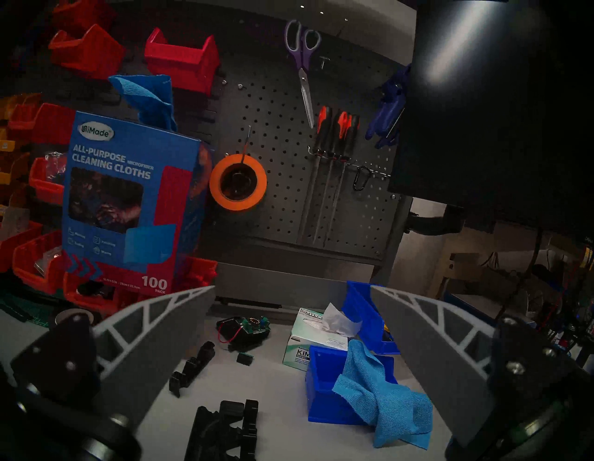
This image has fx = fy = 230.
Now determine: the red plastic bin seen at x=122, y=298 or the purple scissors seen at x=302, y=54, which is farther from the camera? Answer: The purple scissors.
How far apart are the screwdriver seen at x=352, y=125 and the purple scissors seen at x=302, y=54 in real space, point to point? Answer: 0.182 m.
